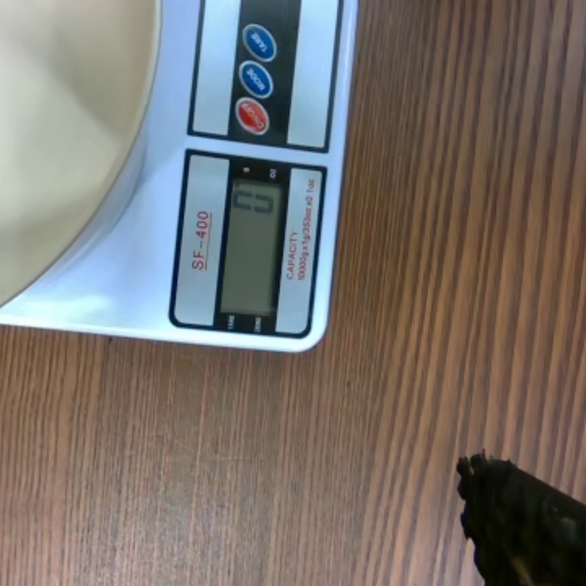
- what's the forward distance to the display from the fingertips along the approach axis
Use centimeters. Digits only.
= 11.7
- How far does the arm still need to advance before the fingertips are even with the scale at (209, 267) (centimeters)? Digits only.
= 11.6
